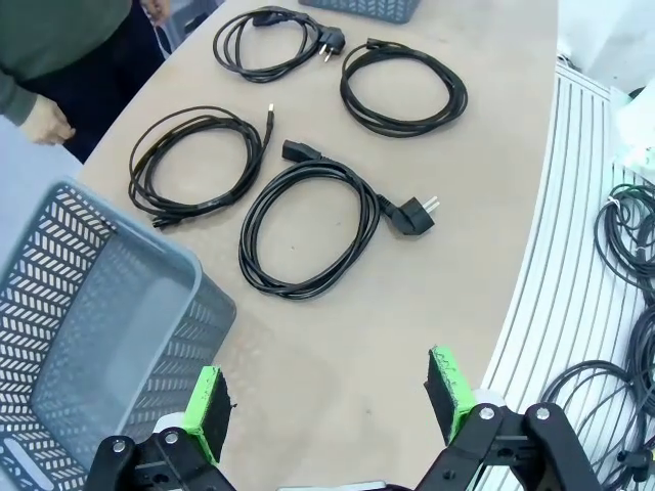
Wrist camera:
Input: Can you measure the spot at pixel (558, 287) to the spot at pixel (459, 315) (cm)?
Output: 27.2 cm
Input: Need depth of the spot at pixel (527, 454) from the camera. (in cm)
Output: 8.2 cm
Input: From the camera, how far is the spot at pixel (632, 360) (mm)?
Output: 439 mm
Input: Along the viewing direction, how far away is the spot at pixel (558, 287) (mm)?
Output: 507 mm
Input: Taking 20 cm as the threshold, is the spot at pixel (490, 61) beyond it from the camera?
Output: Yes
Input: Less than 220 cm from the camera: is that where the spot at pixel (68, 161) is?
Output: Yes
